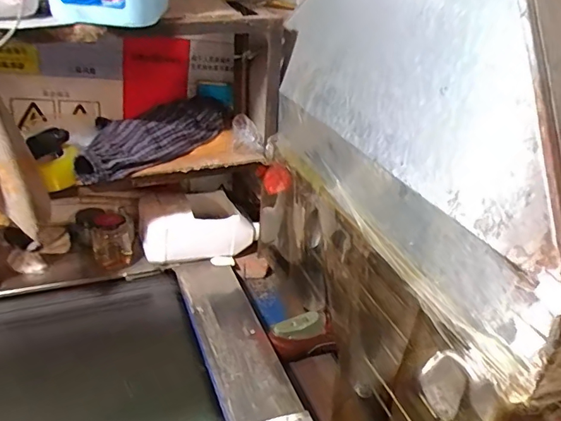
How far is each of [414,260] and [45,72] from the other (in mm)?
821

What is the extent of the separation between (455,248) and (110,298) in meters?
0.76

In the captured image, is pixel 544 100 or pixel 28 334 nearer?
pixel 544 100

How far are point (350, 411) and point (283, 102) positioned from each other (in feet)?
2.00

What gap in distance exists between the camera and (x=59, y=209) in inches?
45.95

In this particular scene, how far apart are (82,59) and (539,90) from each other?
84.5 cm

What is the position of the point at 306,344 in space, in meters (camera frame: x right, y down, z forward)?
(0.054, 0.275, 0.972)

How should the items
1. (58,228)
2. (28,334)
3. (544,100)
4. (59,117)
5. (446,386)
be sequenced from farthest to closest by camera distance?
(58,228)
(59,117)
(28,334)
(446,386)
(544,100)

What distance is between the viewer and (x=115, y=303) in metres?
1.04

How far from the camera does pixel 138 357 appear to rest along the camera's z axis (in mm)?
928

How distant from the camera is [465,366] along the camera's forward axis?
59.8 cm

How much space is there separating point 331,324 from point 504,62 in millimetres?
625

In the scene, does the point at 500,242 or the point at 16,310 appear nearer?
the point at 500,242

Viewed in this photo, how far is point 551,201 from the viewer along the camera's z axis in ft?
1.57

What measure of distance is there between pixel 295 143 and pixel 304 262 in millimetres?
291

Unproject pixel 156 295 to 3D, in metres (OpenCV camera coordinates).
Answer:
(-0.278, 0.191, 1.066)

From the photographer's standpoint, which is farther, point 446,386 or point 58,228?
point 58,228

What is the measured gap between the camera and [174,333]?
0.98 meters

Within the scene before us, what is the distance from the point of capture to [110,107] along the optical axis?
108.6cm

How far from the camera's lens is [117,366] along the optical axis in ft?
2.98

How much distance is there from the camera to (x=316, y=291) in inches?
43.89

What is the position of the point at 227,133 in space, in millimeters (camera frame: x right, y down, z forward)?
(-129, -185, 1141)

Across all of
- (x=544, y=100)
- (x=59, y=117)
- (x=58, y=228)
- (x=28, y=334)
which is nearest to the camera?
(x=544, y=100)
